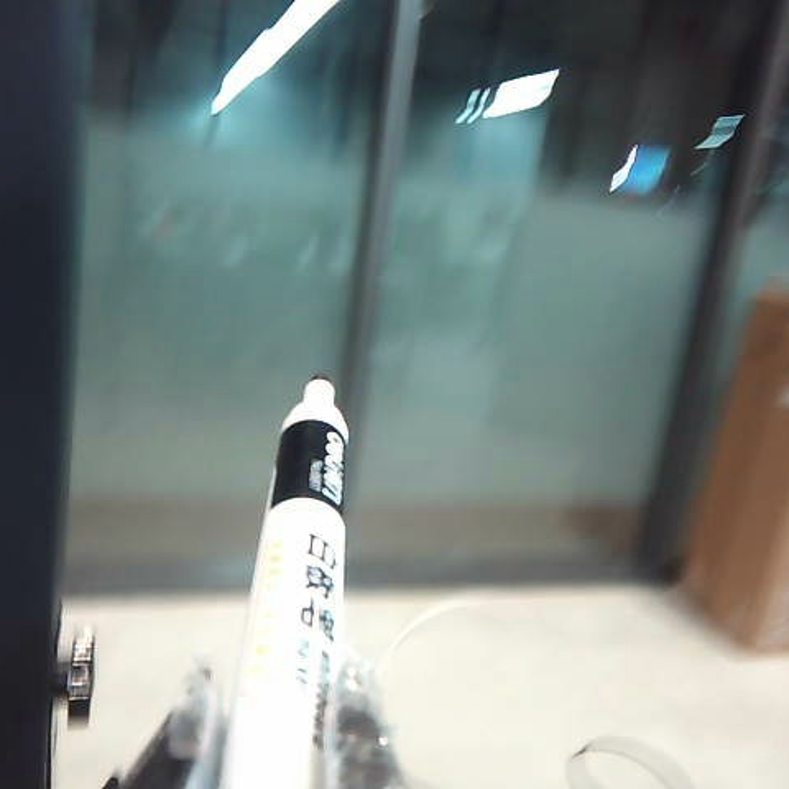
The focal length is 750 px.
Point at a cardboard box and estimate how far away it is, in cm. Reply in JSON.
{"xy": [779, 477], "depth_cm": 152.3}
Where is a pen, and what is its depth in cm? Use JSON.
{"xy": [304, 544], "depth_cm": 11.3}
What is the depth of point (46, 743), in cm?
19.5
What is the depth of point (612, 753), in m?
1.414
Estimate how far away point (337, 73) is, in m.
1.474
